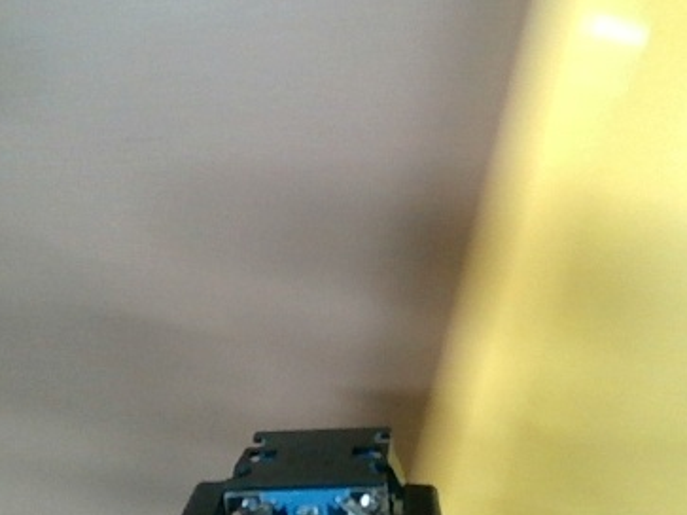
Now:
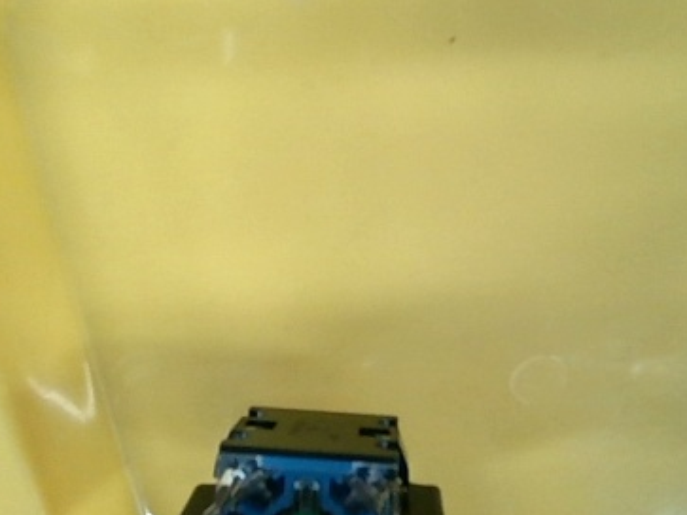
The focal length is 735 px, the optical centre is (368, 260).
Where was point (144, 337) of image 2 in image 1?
[618, 185]
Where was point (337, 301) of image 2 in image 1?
out of view
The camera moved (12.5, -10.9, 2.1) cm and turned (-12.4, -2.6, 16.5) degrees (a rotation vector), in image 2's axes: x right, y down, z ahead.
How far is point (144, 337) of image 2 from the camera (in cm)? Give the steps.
Same point in image 1: (618, 185)
Lens distortion: small
With the camera's turn undone = (618, 185) rotated by (12.4, 2.6, -16.5) degrees = (613, -63)
Disparity in x = 613 - 144 = 469 px
Pixels from centre = 613 - 368 = 245 px
Depth = (focal length × move right - pixels from centre × move ahead) / disparity = (735 × 12.5 - 245 × 2.1) / 469 = (9187.5 - 514.5) / 469 = 8673 / 469 = 18.5 cm
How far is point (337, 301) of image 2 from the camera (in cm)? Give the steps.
Same point in image 1: out of view, so can't triangulate
Estimated depth ≈ 18.2 cm
